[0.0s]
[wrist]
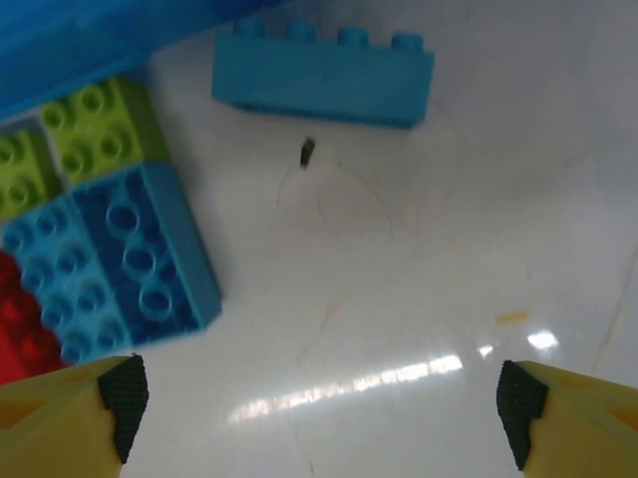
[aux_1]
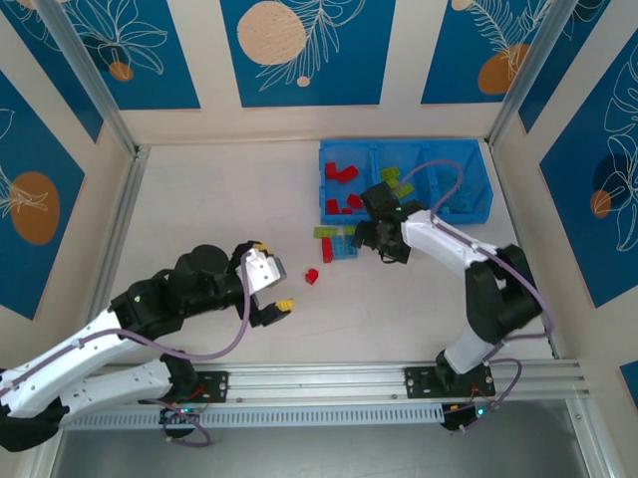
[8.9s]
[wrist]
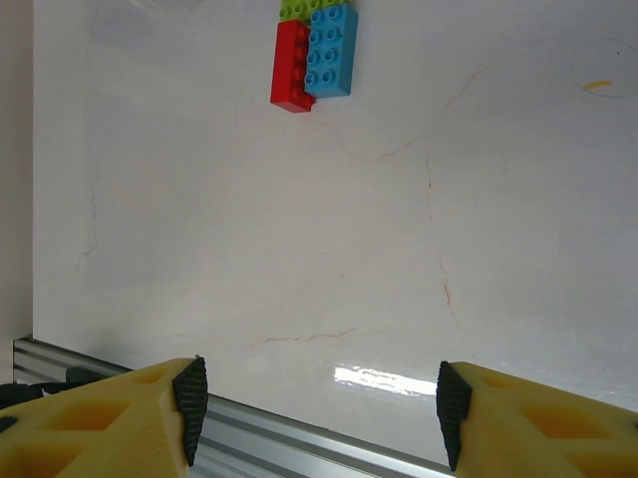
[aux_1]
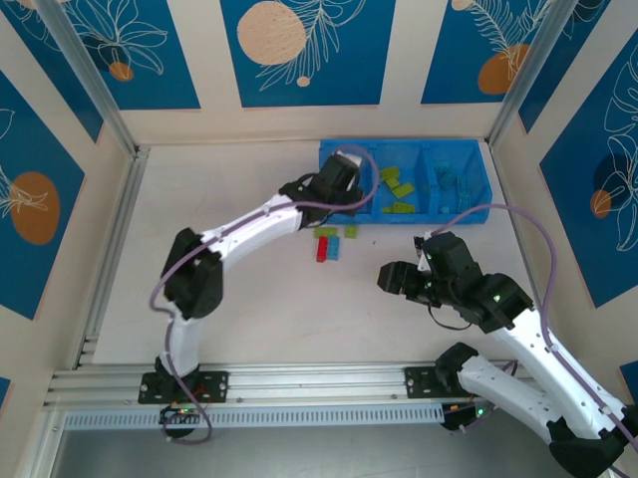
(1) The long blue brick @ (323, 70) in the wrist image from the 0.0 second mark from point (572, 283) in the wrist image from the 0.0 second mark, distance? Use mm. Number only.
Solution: 117
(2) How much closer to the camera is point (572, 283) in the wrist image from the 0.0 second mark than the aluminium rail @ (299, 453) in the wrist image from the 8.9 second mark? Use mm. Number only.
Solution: 193
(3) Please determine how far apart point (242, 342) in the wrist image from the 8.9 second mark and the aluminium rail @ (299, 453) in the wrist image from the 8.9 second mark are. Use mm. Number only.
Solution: 111
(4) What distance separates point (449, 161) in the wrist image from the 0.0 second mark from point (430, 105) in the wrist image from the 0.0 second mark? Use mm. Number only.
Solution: 20
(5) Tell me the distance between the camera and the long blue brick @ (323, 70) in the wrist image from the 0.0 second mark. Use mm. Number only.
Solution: 112
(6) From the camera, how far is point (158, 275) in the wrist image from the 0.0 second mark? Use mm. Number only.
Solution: 142
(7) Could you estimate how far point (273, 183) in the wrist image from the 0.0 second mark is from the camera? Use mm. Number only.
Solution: 150
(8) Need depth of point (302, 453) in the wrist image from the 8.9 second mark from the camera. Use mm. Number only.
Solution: 334
